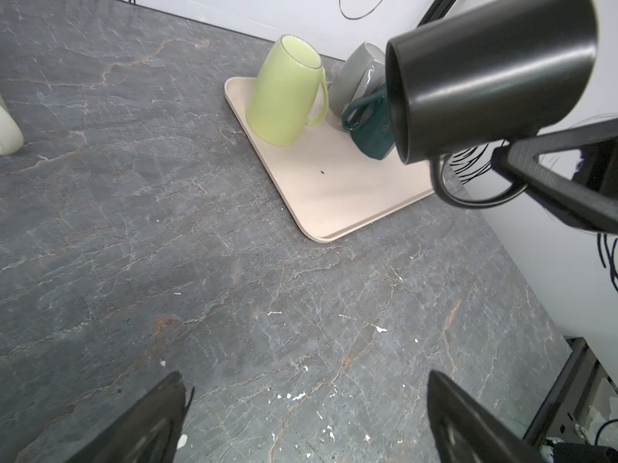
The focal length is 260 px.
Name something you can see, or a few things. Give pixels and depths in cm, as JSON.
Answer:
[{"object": "mug", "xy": [489, 72], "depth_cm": 14.8}]

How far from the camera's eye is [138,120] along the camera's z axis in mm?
294

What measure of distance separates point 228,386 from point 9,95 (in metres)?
0.326

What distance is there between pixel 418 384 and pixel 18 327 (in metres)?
0.365

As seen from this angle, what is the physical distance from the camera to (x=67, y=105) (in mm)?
264

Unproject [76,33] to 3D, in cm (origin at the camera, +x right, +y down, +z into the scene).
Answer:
(-27.8, -22.2, 31.0)

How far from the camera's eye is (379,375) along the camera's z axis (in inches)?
11.16

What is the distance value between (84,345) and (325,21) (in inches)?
25.71

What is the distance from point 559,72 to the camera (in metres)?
0.143

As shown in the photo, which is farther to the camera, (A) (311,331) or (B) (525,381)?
(B) (525,381)

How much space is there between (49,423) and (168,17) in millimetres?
490

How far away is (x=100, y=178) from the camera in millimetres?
246

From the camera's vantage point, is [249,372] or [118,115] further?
[118,115]

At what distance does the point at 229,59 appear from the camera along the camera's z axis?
420mm

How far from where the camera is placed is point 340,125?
0.475 metres

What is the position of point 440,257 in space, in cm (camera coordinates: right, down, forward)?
(22.0, 4.0, 43.3)

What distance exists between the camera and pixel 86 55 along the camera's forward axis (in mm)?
301
